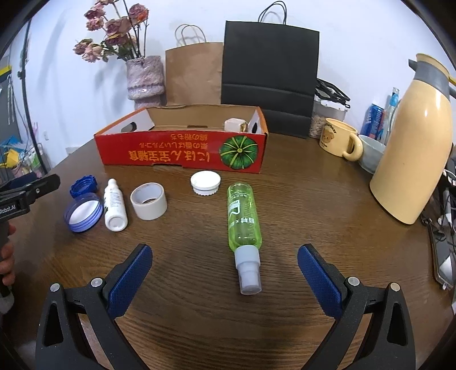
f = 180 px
(1) Tell me how wide the green bottle at (244, 234) is. Use centimetres.
Solution: 3.0
(2) What's the straight distance from the white bottle at (116, 221) over to the tape roll at (154, 204), in centimetres?
Solution: 5.1
(3) Order the box and the green bottle at (244, 234) by distance to the camera: which is closest?
Solution: green bottle
(4) Say the depth of the tape roll at (154, 204). Use centimetres.
Solution: 18.8
